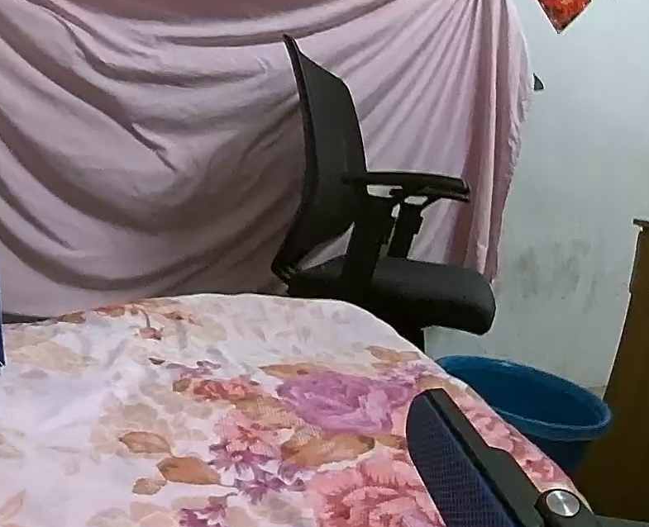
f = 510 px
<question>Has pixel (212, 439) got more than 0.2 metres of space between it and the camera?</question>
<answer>yes</answer>
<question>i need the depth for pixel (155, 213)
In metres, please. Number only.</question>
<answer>1.235</answer>
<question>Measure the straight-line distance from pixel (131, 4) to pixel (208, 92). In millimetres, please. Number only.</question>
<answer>320</answer>
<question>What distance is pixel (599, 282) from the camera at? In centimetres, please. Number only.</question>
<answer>192.6</answer>
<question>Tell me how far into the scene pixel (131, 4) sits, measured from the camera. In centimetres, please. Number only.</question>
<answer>112.7</answer>
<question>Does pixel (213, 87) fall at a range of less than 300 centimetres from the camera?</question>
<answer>yes</answer>
